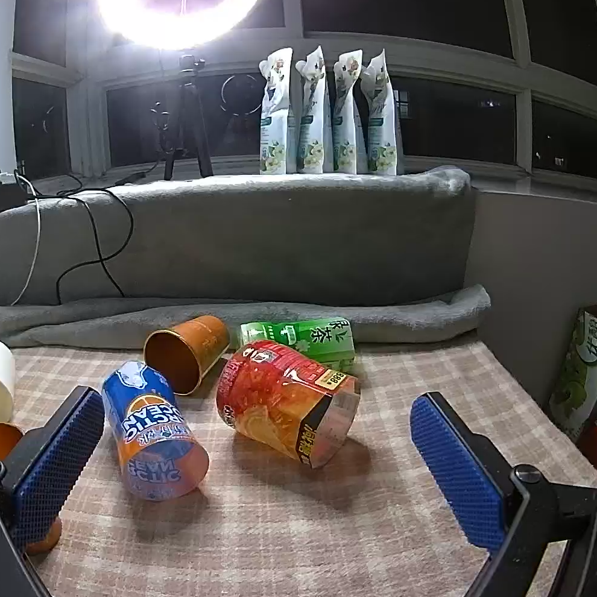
Question: How far is the grey blanket near column 252, row 310 to the green bottle near column 304, row 337? In cm, please. Roughly is fine.
Answer: about 10 centimetres

Question: how long the red snack tub near column 283, row 410 in real life
In cm, please. Roughly is fine.
Answer: about 11 centimetres

Question: Can you tell how far the blue can-shaped cup near column 153, row 434 is from the camera? In cm, please. Roughly is fine.
Answer: about 23 centimetres

